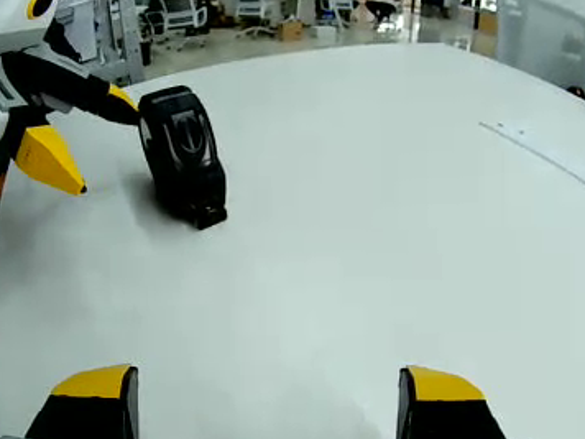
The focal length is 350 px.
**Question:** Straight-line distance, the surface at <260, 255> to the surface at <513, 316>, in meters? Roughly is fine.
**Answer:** 0.17m

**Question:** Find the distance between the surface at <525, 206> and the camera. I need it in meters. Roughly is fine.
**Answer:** 0.27m

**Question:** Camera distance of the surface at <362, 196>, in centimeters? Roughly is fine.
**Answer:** 28cm

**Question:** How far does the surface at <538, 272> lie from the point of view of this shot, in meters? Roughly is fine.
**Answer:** 0.21m

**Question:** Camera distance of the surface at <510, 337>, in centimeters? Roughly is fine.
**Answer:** 17cm

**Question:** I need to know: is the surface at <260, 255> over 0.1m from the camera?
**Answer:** yep

